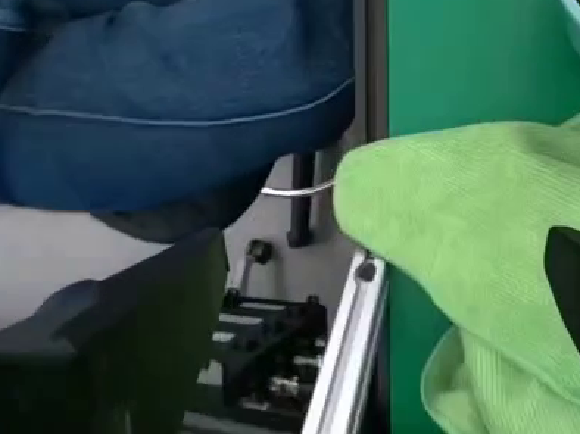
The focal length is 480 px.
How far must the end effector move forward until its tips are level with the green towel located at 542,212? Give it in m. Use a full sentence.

Along where the gripper points, the separation between its tips and the green towel located at 542,212 is 0.09 m.

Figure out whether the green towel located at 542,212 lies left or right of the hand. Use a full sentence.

Compared with the jaws, the green towel located at 542,212 is off to the right.

